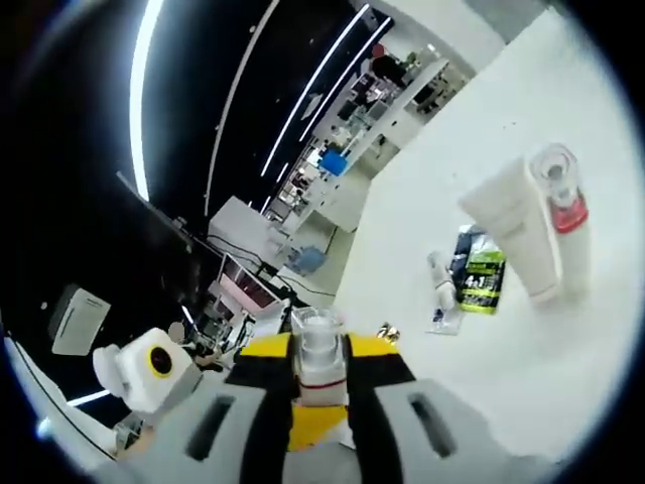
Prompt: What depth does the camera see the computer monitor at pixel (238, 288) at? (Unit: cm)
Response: 73.7 cm

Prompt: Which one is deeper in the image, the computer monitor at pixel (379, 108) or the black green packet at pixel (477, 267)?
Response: the computer monitor

